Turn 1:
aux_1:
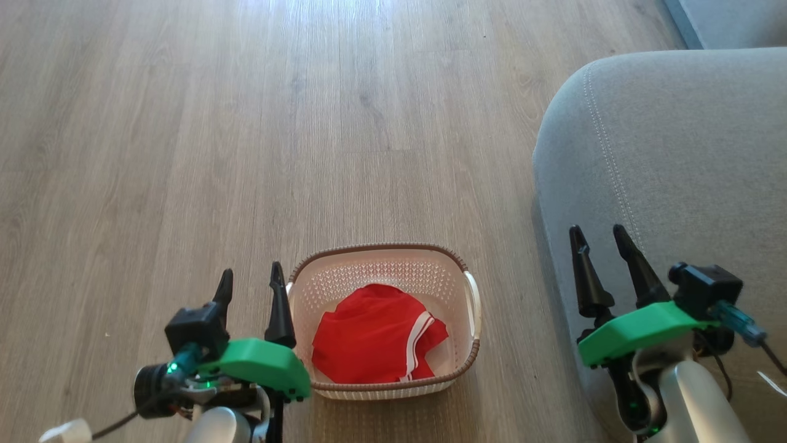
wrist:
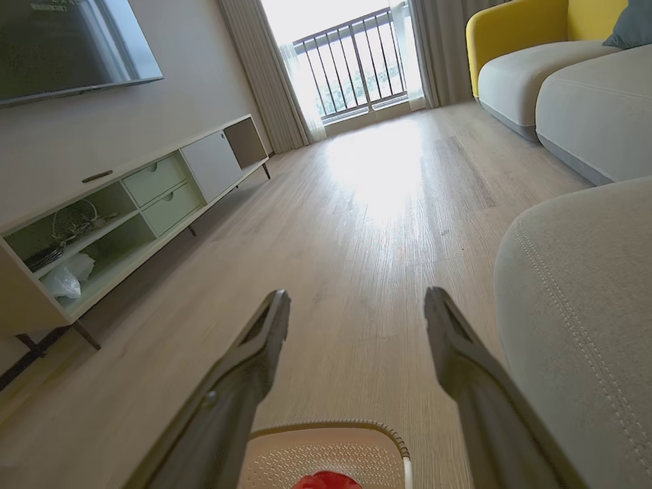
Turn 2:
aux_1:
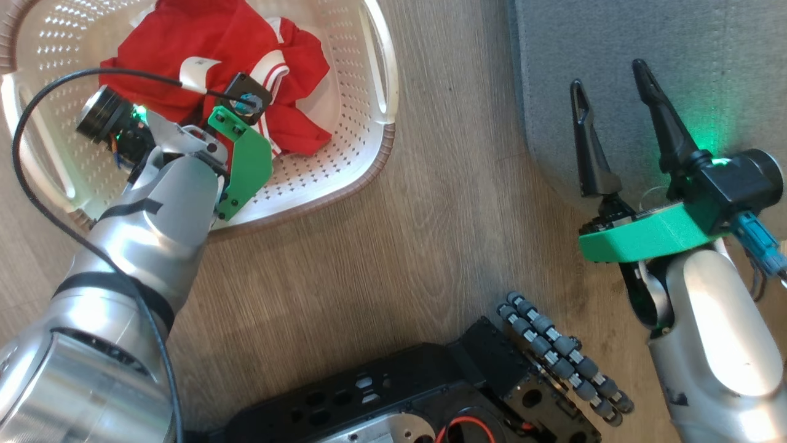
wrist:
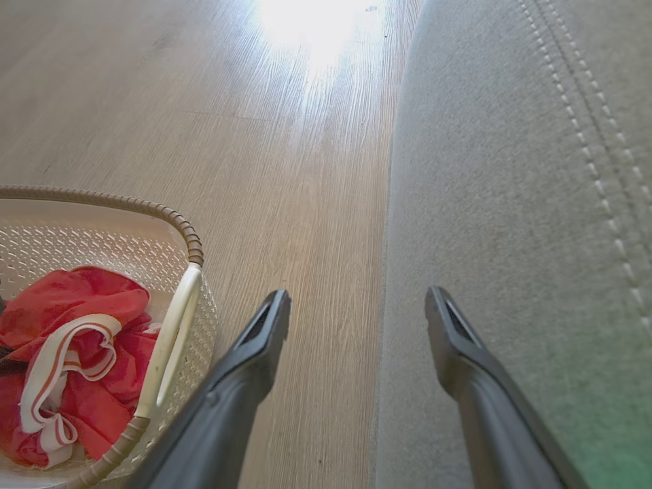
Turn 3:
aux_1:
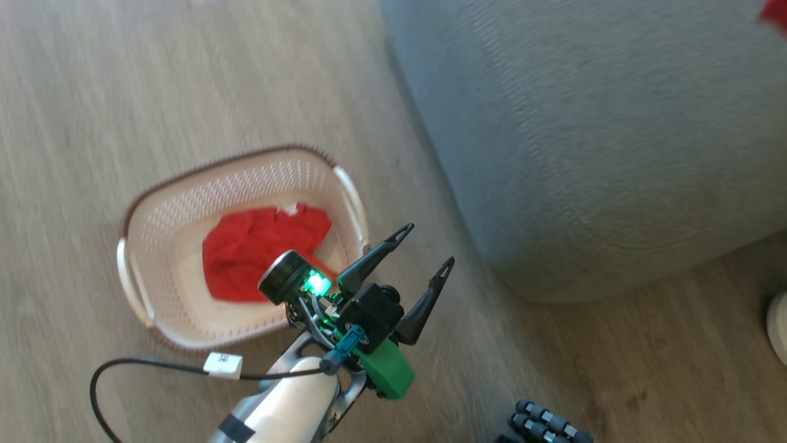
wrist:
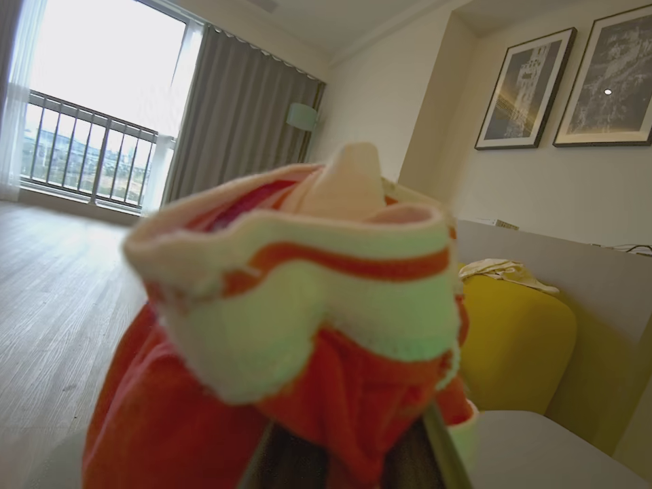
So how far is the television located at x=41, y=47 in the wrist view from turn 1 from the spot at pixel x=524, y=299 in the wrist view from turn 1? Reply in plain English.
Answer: Measured in 3D, the distance from the television located at x=41, y=47 in the wrist view from turn 1 to the spot at pixel x=524, y=299 in the wrist view from turn 1 is 7 feet.
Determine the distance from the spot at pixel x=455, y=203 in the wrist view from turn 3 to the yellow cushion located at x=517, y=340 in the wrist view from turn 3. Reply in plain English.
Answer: Between the spot at pixel x=455, y=203 in the wrist view from turn 3 and the yellow cushion located at x=517, y=340 in the wrist view from turn 3, the distance is 4 feet.
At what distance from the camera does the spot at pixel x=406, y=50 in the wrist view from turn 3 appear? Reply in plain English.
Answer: The spot at pixel x=406, y=50 in the wrist view from turn 3 lies at roughly 8 feet from the camera.
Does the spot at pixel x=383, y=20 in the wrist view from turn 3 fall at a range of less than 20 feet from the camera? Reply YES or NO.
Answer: YES.
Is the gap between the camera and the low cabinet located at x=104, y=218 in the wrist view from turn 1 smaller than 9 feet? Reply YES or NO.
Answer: YES.
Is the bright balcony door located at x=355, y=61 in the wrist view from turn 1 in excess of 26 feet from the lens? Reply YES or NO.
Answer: NO.
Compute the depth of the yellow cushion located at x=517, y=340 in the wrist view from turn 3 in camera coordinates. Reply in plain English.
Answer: Looking through the camera, the yellow cushion located at x=517, y=340 in the wrist view from turn 3 is about 3 feet away.
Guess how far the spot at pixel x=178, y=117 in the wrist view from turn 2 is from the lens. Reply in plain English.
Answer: The camera's distance to the spot at pixel x=178, y=117 in the wrist view from turn 2 comes out to 2 feet.
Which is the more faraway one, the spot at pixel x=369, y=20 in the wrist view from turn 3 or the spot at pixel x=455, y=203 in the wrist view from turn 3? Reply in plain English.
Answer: Of the pair the spot at pixel x=369, y=20 in the wrist view from turn 3 and the spot at pixel x=455, y=203 in the wrist view from turn 3, the one farther out is the spot at pixel x=369, y=20 in the wrist view from turn 3.
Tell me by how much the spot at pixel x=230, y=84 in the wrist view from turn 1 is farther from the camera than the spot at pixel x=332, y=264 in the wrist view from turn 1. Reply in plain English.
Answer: The range offset of the spot at pixel x=230, y=84 in the wrist view from turn 1 beyond the spot at pixel x=332, y=264 in the wrist view from turn 1 is 6 feet.
